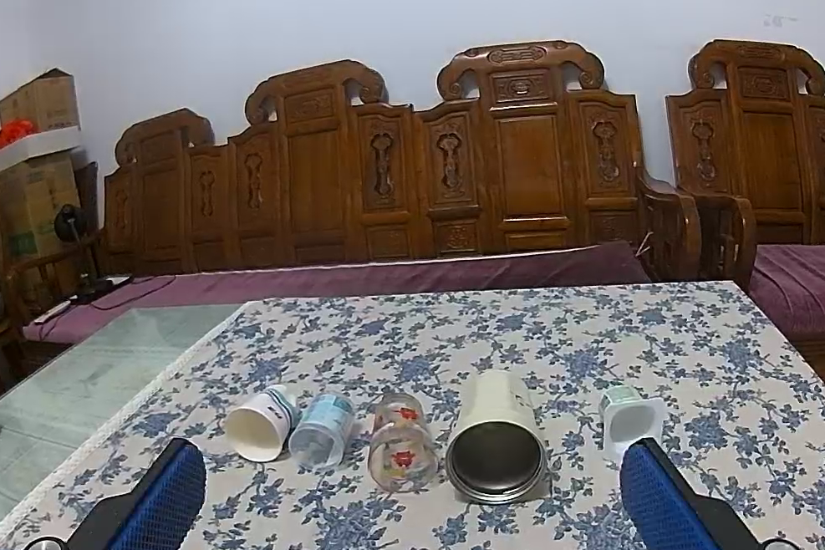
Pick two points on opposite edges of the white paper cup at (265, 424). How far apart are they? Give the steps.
Physical size ≈ 6.8 cm
Opposite edges: (248, 397), (281, 450)
Apparent size = √((281 - 248)² + (450 - 397)²) = 62 px
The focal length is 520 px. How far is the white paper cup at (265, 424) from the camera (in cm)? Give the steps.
Depth = focal length × physical size / apparent size = 520 × 6.8 / 62 = 57.0 cm
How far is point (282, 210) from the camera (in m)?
1.743
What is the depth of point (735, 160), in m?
1.323
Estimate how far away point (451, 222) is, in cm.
158.4
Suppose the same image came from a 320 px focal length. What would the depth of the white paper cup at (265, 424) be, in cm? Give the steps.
Depth = focal length × physical size / apparent size = 320 × 6.8 / 62 = 35.1 cm
